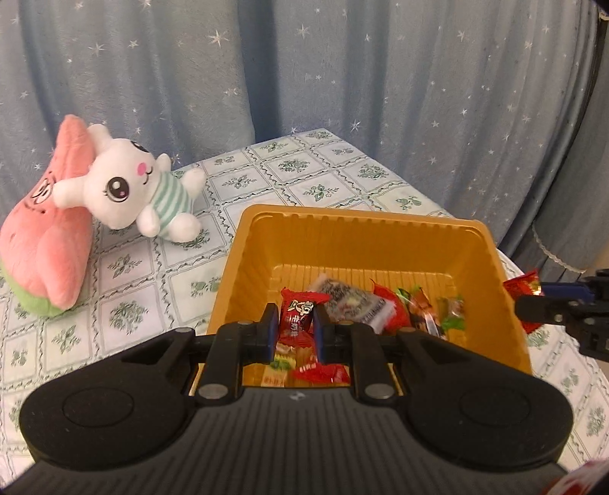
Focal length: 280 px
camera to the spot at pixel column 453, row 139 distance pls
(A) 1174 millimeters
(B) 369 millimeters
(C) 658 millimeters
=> (C) 658 millimeters
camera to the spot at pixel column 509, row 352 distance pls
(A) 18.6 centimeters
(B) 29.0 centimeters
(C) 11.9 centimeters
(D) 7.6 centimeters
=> (A) 18.6 centimeters
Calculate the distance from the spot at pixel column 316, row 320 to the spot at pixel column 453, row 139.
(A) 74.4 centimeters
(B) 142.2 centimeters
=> (A) 74.4 centimeters
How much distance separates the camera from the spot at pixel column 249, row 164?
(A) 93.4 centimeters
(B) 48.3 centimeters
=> (B) 48.3 centimeters
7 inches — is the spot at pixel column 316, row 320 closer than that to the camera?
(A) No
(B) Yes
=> (B) Yes
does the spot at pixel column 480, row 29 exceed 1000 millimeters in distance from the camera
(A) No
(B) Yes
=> (A) No
